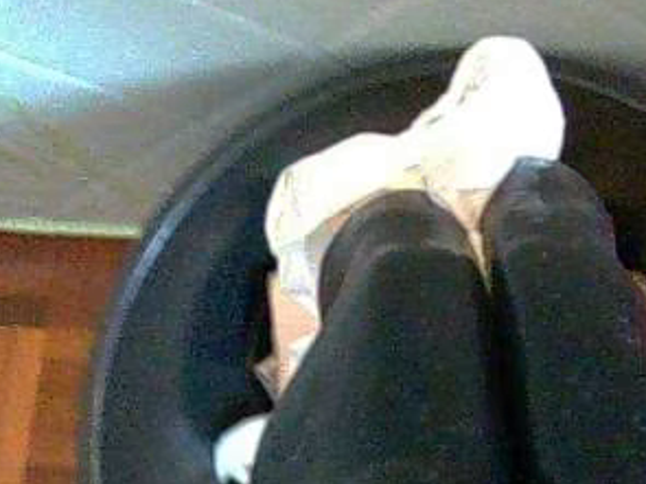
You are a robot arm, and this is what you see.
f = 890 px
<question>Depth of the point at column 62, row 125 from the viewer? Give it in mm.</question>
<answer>About 474 millimeters.</answer>
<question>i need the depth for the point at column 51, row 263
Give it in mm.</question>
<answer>689 millimeters, roughly.</answer>
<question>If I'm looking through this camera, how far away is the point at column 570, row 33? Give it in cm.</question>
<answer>The depth is 32.6 centimeters.</answer>
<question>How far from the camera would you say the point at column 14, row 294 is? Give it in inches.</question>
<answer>I'd estimate 27.2 inches.</answer>
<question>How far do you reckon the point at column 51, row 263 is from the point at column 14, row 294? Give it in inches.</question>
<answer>Best guess: 1.4 inches.</answer>
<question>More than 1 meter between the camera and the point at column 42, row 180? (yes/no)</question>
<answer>no</answer>
